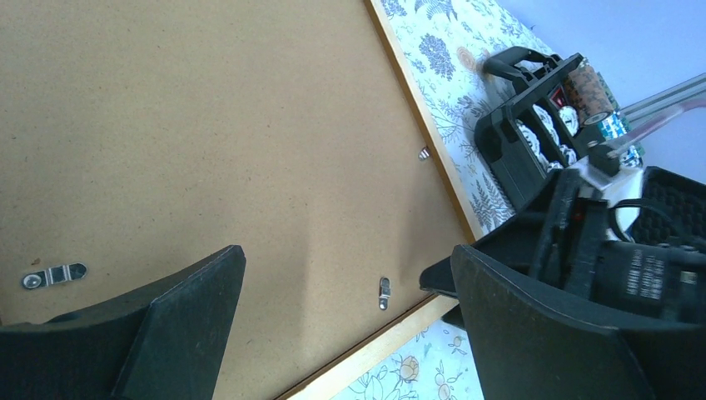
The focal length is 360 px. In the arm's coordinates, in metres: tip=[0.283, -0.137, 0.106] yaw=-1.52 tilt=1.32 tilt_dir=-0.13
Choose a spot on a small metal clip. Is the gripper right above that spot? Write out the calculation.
Small metal clip: pixel (384, 292)
Spot straight below the gripper: (264, 282)
Error right in the image ≈ 0.093 m
Error up in the image ≈ 0.002 m
Image right, in the arm's axes = (cos(yaw), sin(yaw)) = (cos(-1.52), sin(-1.52)) = (0.051, -0.999)
Image up, in the arm's axes = (-sin(yaw), cos(yaw)) = (0.999, 0.051)
Move = error right × image right + error up × image up = 0.093 × (0.051, -0.999) + 0.002 × (0.999, 0.051) = (0.007, -0.093) m
Goal = tip + move = (0.283, -0.137) + (0.007, -0.093) = (0.290, -0.230) m
Distance to move = √(0.007² + (-0.093)²) = 0.093 m
Lined up (within 0.02 m)? 0.093 ≥ 0.02, so no
